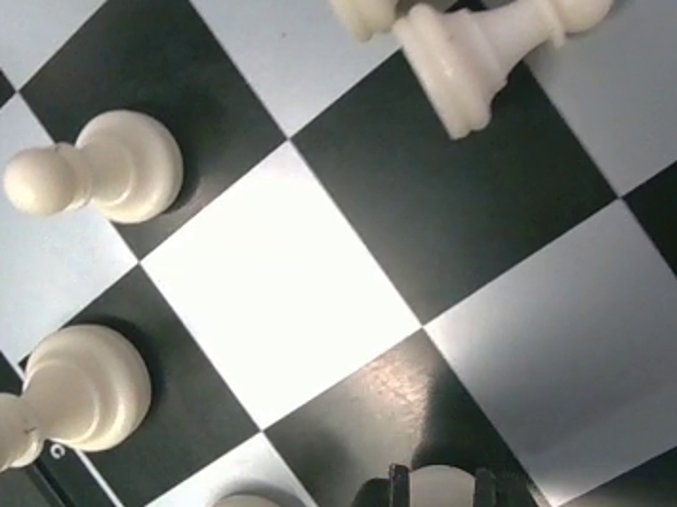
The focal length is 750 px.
**How far into the scene is point (132, 483), counting from the camera? No need to be exact. Reply in plain English.**
Approximately 13 centimeters.

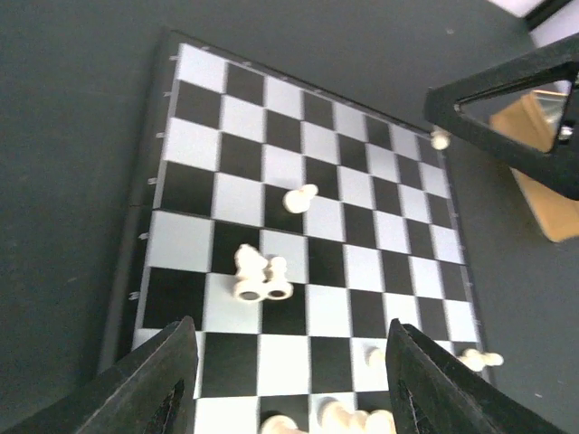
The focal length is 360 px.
**How far into the scene is point (8, 116), counting from the camera? No need to be exact. Reply in plain English.**
Approximately 19 centimeters.

